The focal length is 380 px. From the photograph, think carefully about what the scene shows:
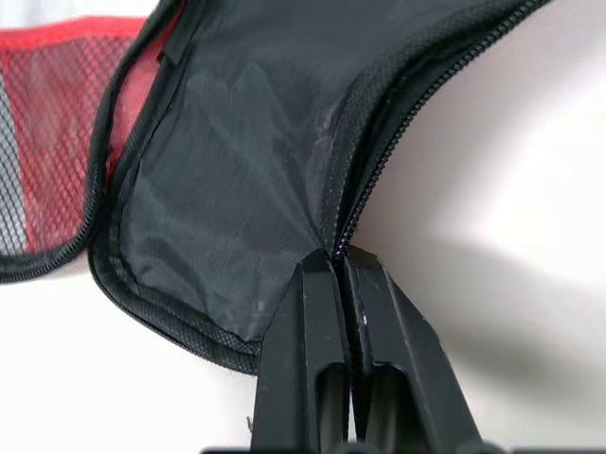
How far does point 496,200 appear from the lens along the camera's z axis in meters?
0.10

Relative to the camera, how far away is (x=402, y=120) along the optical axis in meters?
0.08

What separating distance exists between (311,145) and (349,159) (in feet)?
0.10

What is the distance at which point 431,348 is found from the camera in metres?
0.06

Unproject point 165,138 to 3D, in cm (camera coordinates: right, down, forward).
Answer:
(-5.4, -3.6, 15.0)

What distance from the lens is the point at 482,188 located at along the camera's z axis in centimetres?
10.1

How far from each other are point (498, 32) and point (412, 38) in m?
0.02

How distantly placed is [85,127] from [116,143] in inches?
0.81

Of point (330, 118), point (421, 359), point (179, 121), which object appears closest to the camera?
point (421, 359)

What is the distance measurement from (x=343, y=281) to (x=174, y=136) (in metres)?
0.10

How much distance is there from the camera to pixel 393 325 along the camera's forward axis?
65mm

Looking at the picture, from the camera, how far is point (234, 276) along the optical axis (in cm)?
12.2

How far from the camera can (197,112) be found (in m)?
0.14

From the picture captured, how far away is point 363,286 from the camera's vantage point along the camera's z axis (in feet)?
0.24

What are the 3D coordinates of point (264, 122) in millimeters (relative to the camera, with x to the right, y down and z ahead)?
(-11, -35, 123)

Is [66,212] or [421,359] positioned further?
[66,212]

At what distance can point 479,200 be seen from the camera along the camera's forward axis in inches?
4.00

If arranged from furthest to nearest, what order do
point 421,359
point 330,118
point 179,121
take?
point 179,121
point 330,118
point 421,359

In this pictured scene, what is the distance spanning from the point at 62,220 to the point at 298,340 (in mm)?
151

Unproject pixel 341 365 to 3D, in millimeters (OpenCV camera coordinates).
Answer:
(7, 22, 60)

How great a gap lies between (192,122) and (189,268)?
56mm

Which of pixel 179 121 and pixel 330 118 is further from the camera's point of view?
pixel 179 121

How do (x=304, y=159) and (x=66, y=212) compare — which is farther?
(x=66, y=212)
